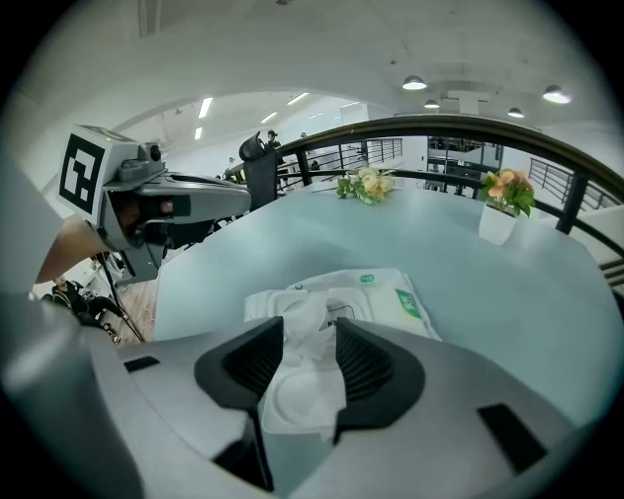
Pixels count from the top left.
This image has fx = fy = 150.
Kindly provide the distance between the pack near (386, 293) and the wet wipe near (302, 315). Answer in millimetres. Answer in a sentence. As the crow flies, the pack near (386, 293) to the wet wipe near (302, 315) is 85 millimetres.
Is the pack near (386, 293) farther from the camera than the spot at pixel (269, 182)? Nope
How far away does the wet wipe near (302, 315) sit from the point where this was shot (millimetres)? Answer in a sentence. From where the picture was taken, the wet wipe near (302, 315) is about 123 millimetres away.
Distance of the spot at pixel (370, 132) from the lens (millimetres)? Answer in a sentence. From the lens, the spot at pixel (370, 132) is about 521 millimetres away.
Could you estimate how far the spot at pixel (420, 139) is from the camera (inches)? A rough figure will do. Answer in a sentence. The range from the camera to the spot at pixel (420, 139) is 159 inches.
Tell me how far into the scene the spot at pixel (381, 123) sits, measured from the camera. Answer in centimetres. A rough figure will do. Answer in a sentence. The distance from the camera to the spot at pixel (381, 123) is 46 centimetres.
